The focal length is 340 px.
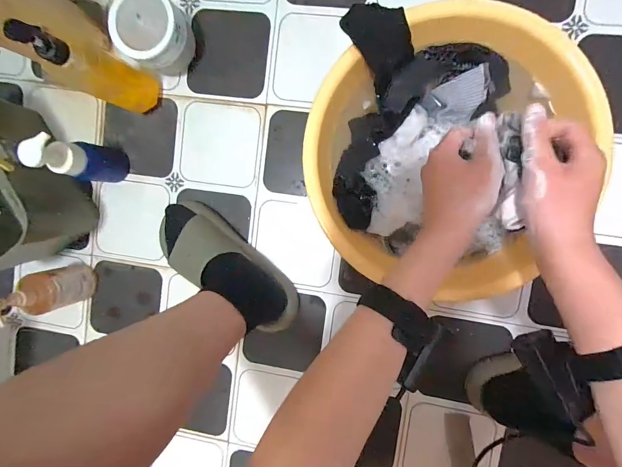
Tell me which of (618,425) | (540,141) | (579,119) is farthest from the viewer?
(579,119)

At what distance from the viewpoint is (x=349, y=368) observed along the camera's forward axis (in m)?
0.269

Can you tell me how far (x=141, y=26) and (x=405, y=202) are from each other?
0.441 meters

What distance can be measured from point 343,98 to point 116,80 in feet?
1.161

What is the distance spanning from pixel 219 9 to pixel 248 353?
1.893 feet

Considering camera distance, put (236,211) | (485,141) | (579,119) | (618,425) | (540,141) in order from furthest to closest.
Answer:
(236,211) → (579,119) → (485,141) → (540,141) → (618,425)

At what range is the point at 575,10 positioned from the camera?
1.563 feet

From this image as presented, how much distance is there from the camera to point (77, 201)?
0.698 m

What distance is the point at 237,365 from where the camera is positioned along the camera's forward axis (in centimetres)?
60.0

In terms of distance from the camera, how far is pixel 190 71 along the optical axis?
22.44 inches

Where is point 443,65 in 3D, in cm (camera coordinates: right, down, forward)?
(17.4, -22.0, 43.4)

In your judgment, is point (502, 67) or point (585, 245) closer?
point (585, 245)

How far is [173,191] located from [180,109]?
0.141 meters

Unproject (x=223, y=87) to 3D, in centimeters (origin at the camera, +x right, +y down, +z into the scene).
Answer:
(-15.3, -25.5, 59.1)

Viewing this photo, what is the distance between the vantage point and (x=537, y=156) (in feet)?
0.956

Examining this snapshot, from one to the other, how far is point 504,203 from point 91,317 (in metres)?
0.724

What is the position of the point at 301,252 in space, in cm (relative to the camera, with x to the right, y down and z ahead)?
(-1.5, 3.2, 57.5)

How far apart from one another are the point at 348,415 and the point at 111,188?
556 mm

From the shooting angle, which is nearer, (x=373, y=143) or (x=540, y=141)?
(x=540, y=141)

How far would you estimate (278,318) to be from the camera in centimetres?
54.4

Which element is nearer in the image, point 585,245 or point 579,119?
point 585,245

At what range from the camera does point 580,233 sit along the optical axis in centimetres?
27.5

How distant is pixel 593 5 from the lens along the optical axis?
1.543ft
